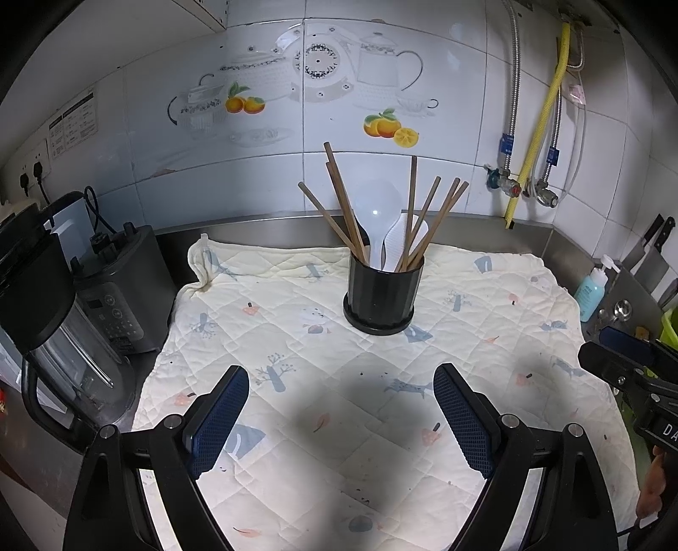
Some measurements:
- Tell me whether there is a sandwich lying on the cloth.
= No, there is no sandwich on the cloth.
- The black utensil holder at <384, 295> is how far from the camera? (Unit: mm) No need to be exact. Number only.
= 338
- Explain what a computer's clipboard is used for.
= It temporarily holds copied or cut data so it can be pasted elsewhere.
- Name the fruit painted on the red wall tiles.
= The tiles are white; the fruit looks like oranges.
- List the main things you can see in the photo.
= Chopsticks, holder, quilted cloth, blender, knives, pump bottle, tiled wall
